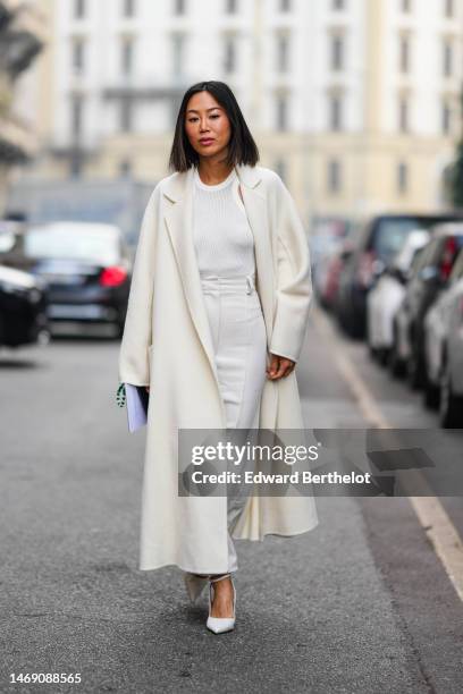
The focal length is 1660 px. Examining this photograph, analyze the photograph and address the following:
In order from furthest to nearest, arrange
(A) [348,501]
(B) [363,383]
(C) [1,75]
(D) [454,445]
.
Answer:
(C) [1,75]
(B) [363,383]
(D) [454,445]
(A) [348,501]

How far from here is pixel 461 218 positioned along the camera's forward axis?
64.9 ft

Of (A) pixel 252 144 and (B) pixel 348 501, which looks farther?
(B) pixel 348 501

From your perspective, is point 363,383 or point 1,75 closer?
point 363,383

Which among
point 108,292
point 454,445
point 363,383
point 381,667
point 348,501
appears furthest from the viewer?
point 108,292

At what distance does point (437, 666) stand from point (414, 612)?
728mm

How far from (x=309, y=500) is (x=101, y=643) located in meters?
0.82

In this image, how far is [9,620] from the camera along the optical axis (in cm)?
534

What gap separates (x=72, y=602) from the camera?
568 cm

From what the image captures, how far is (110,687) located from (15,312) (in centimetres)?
1219

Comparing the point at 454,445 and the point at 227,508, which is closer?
the point at 227,508

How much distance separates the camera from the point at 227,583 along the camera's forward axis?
525 cm

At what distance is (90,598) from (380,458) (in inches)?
107

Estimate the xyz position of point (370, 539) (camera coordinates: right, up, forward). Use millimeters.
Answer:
(597, -825, 7121)

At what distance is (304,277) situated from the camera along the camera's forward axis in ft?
17.4

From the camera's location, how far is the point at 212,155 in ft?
17.3

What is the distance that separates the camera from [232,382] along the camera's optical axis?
17.2 feet

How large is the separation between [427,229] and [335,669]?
15243mm

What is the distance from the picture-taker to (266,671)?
4781 mm

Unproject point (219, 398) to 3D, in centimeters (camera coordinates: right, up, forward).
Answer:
(-4, -16, 518)

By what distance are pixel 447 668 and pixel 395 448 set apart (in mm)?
5405

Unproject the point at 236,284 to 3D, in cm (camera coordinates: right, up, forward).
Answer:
(2, 20, 523)

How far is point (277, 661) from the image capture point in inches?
193
